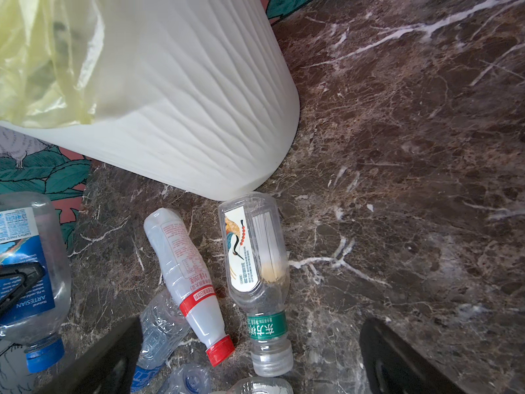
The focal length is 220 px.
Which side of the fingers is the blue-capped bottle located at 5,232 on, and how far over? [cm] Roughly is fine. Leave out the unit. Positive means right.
-24
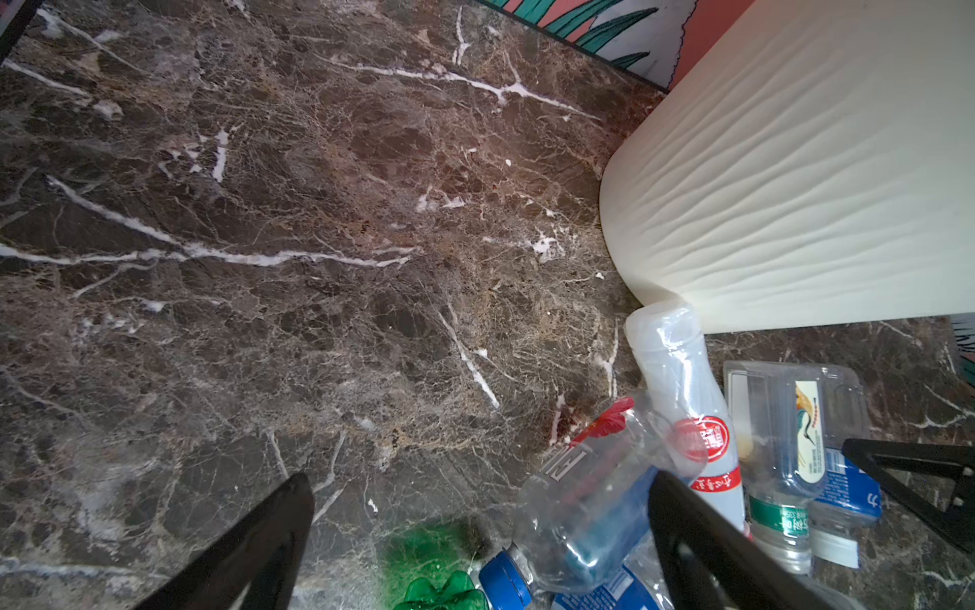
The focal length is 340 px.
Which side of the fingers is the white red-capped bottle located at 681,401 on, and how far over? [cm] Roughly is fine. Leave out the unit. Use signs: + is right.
+16
